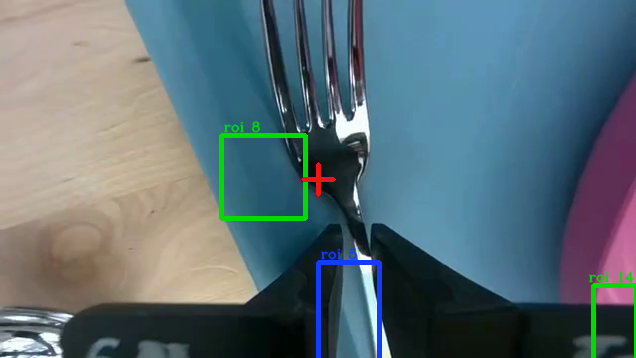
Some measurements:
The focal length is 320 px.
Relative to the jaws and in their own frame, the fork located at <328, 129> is 0.8 centimetres left, 3.7 centimetres up and 0.1 centimetres forward.
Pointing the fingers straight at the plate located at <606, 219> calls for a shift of 8.4 centimetres right and 0.8 centimetres up.
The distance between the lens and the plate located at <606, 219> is 10.4 centimetres.
